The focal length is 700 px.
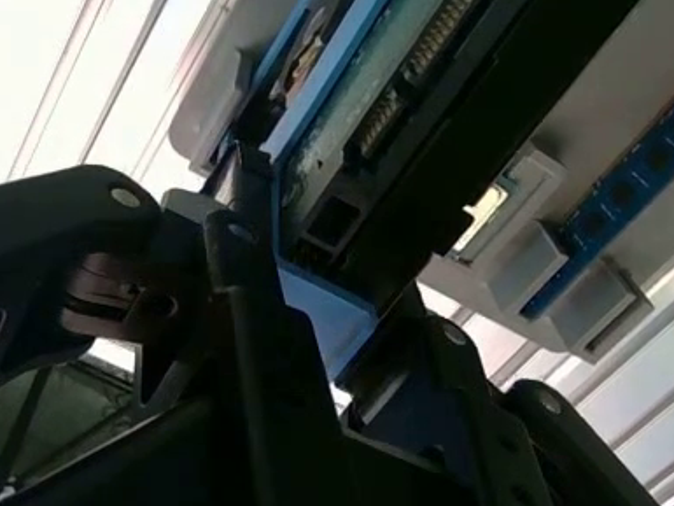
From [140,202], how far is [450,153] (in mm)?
49

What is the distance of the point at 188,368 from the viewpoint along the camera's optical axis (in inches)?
3.68

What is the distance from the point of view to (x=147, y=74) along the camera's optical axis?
0.847 ft

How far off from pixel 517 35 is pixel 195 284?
0.060 meters

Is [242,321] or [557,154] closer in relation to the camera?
[242,321]

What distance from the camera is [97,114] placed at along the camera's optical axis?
0.869 feet

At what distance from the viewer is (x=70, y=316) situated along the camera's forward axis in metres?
0.100

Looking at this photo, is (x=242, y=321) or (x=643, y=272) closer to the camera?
(x=242, y=321)

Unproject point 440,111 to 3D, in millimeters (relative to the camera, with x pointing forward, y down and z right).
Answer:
(110, -22, 16)

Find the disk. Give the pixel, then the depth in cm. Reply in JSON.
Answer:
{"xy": [457, 37], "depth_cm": 10.8}

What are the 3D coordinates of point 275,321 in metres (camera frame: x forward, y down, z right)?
(0.093, 0.009, -0.008)

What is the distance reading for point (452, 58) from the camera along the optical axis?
0.355 feet

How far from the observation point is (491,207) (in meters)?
0.277

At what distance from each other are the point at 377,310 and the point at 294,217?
0.073 ft

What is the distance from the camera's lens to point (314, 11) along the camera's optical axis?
20.0 centimetres

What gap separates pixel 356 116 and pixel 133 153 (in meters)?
0.174

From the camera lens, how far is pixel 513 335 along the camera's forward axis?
0.336 metres

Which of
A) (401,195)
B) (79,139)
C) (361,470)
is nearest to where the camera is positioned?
(361,470)
